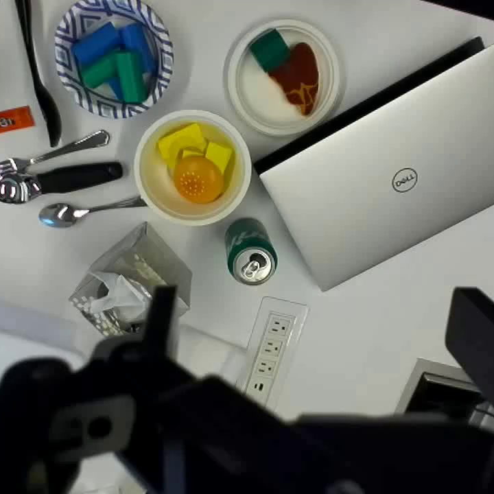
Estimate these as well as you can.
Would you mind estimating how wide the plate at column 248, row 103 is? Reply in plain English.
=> The real width of the plate at column 248, row 103 is roughly 6.1 inches.
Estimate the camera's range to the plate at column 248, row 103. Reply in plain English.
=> The camera sees the plate at column 248, row 103 at a depth of 27.0 inches.
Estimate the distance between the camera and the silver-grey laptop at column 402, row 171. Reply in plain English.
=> The silver-grey laptop at column 402, row 171 is at a depth of 26.9 inches.
